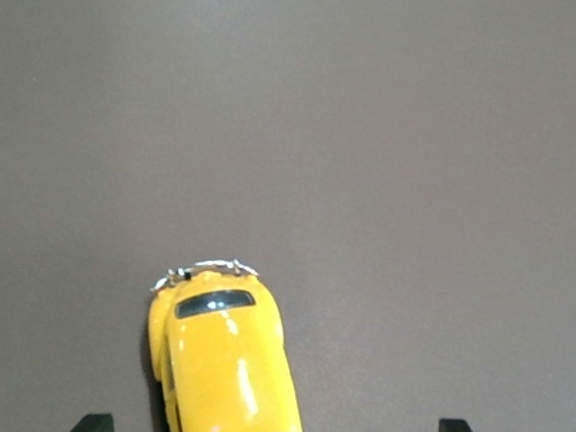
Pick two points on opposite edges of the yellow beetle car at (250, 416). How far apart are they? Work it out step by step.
Real size ≈ 4.1 cm
Opposite edges: (170, 427), (299, 410)
Size in the image = √((299 − 170)² + (427 − 410)²) = 130 px
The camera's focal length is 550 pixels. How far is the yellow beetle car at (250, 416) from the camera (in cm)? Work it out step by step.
Depth = focal length × real size / size in the image = 550 × 4.1 / 130 = 17.3 cm
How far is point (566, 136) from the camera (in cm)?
30.2
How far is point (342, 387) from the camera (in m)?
0.211
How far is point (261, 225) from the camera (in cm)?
23.7
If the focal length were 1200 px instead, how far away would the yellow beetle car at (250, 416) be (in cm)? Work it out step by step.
Depth = focal length × real size / size in the image = 1200 × 4.1 / 130 = 37.8 cm
